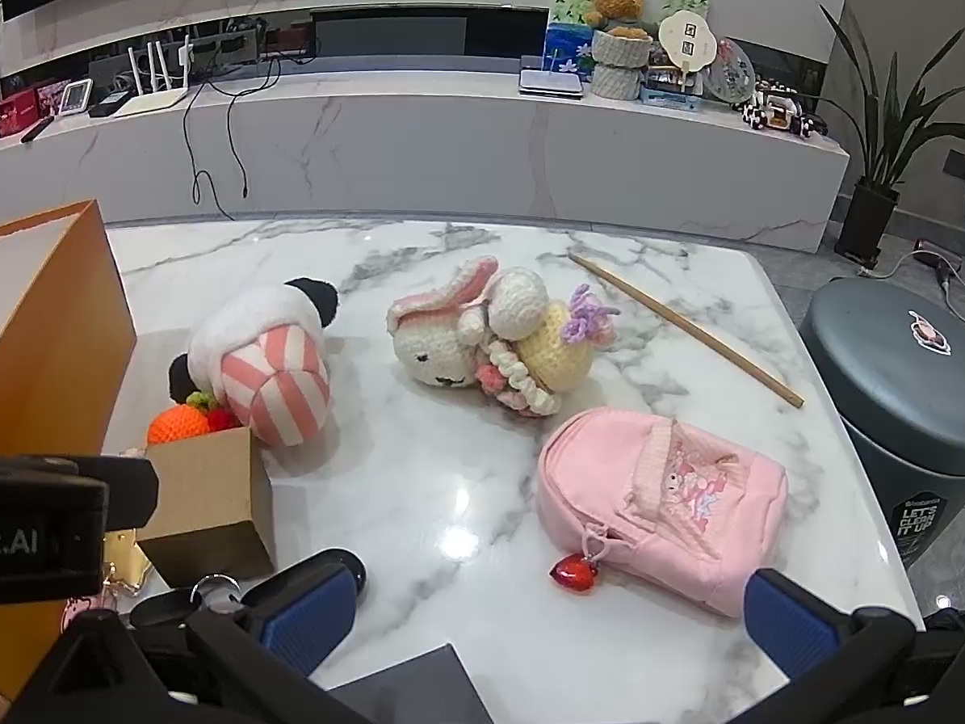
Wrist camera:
Please report the distance between the lens and the small cardboard box seen at x=209, y=524. In metres, please. Round it. Use a full sentence. Answer: The camera is separated from the small cardboard box seen at x=209, y=524 by 0.23 m.
width check, the pink pouch seen at x=644, y=494 vs 0.2 m: is it wider
(Y/N) Answer: N.
Let me check the distance from the small cardboard box seen at x=209, y=524 to the pink pouch seen at x=644, y=494. In metres, please. Round it. Use a full sentence. Answer: The distance separating the small cardboard box seen at x=209, y=524 and the pink pouch seen at x=644, y=494 is roughly 0.19 m.
Measure longest side of the pink pouch seen at x=644, y=494. In metres, please. Round it. Use a full sentence. Answer: The span of the pink pouch seen at x=644, y=494 along its longest direction is 0.12 m.
